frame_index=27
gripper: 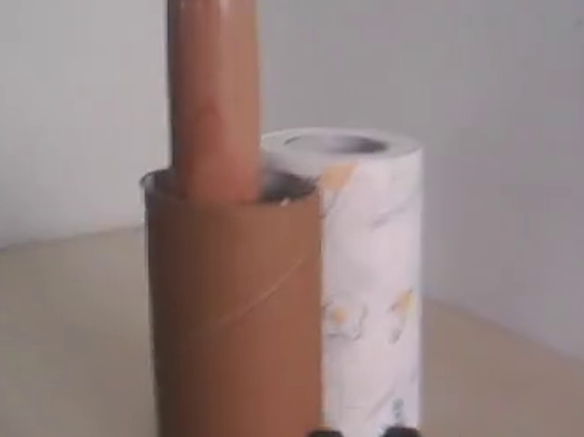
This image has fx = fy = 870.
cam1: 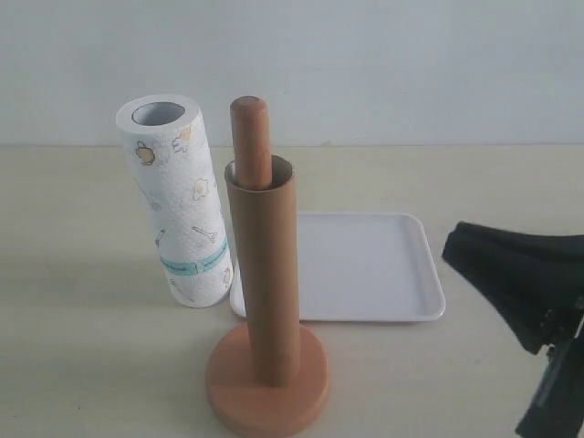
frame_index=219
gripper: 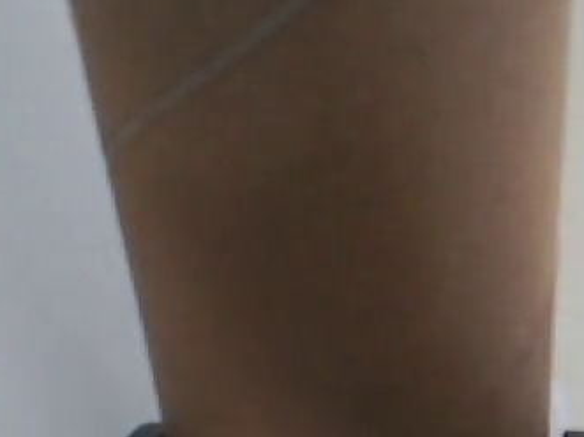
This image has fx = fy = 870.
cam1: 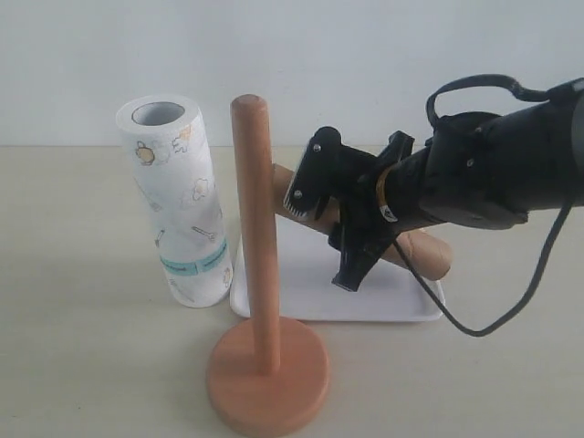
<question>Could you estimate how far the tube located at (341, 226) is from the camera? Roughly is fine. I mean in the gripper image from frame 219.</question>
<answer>75 millimetres.</answer>
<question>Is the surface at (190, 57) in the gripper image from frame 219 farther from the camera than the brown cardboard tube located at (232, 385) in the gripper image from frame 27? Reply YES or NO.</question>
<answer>NO.</answer>
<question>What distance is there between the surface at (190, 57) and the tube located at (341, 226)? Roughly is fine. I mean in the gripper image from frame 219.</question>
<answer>19 millimetres.</answer>
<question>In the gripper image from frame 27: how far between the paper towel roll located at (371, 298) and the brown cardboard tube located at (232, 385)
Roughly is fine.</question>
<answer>165 millimetres.</answer>
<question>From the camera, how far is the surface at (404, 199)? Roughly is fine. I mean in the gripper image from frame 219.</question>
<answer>76 millimetres.</answer>
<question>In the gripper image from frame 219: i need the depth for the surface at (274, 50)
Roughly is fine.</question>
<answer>69 millimetres.</answer>
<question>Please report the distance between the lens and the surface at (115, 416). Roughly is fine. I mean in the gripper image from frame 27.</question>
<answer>660 millimetres.</answer>
